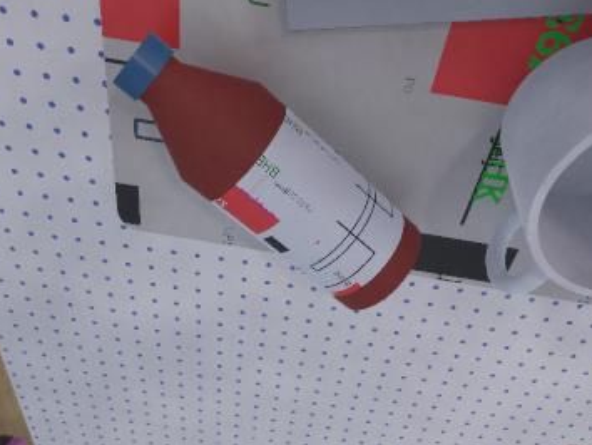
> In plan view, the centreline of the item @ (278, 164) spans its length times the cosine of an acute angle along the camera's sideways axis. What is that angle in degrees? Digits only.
43
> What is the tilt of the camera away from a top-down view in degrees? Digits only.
36
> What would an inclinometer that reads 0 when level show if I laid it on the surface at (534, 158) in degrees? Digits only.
88
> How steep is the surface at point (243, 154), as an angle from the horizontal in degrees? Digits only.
26
